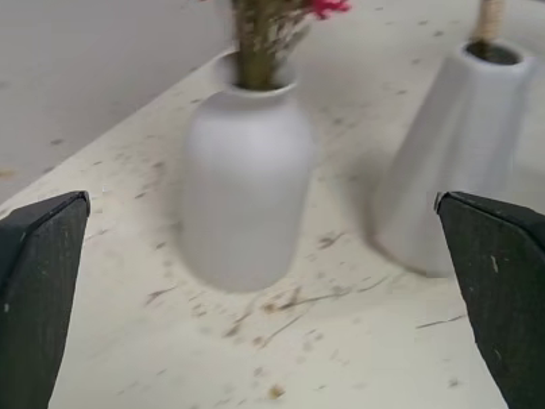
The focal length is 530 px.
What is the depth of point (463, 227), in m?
0.095
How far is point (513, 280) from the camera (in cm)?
7.8
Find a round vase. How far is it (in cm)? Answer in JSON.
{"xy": [244, 185], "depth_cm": 29.1}
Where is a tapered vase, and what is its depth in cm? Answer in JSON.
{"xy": [456, 157], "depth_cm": 30.6}
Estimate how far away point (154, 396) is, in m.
0.270
